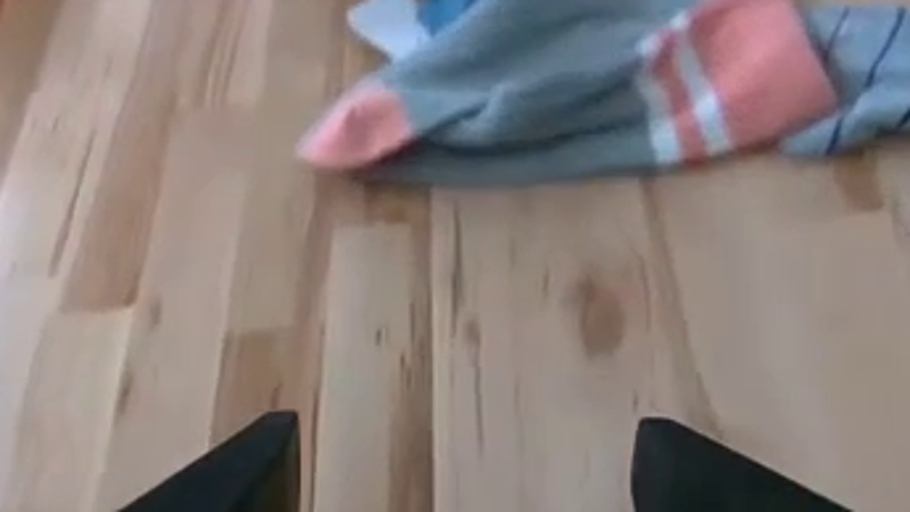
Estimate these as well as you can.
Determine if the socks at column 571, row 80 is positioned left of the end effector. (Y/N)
N
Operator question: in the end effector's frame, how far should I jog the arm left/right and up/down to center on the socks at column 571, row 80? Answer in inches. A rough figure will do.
right 3, up 1
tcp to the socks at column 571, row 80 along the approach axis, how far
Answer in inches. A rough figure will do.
12
